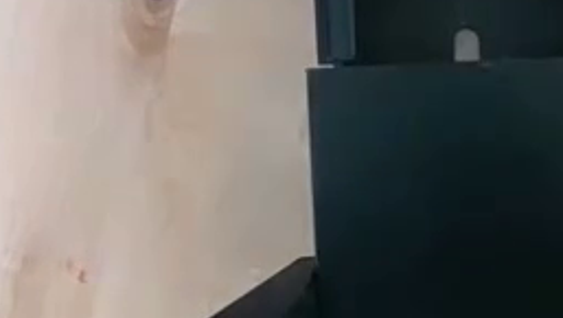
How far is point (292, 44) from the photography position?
148 millimetres

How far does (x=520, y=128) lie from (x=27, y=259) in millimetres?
112

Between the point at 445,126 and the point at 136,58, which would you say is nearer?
the point at 445,126

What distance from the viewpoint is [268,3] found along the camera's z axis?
0.489ft

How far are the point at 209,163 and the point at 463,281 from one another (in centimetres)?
7.2

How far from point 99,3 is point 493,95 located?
93 millimetres

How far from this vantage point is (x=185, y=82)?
15.4cm

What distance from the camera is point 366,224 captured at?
9.8 centimetres

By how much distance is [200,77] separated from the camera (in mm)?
153

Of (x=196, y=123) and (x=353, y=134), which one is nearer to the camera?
(x=353, y=134)

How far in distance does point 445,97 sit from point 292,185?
0.061 metres

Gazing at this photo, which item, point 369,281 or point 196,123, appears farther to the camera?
point 196,123

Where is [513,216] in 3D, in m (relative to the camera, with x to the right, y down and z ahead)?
(0.031, 0.008, 0.093)

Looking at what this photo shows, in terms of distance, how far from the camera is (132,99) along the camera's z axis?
156 millimetres

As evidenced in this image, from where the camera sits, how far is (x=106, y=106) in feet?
0.516

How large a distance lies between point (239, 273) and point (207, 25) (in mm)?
51

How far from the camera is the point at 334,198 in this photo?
3.89 inches

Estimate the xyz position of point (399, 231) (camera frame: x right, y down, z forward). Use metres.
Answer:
(0.016, 0.010, 0.097)

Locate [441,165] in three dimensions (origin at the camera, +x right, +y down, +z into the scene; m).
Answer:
(0.021, 0.001, 0.095)

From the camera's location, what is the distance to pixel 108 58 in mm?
157

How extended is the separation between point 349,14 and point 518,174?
3.2 centimetres
